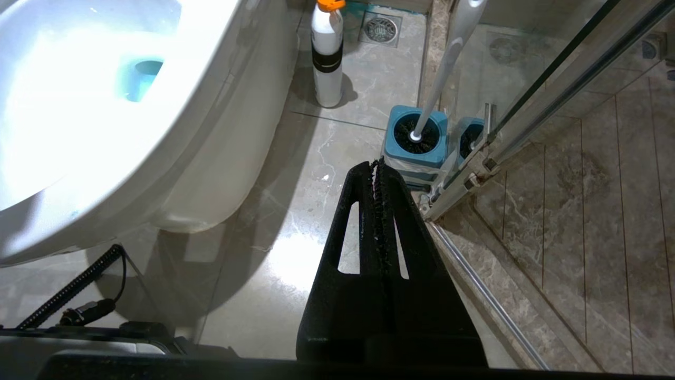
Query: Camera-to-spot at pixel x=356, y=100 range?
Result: About 79.7 cm.
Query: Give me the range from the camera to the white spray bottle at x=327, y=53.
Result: About 61.8 cm.
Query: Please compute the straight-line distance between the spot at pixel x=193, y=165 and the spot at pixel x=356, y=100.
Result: About 45.0 cm.
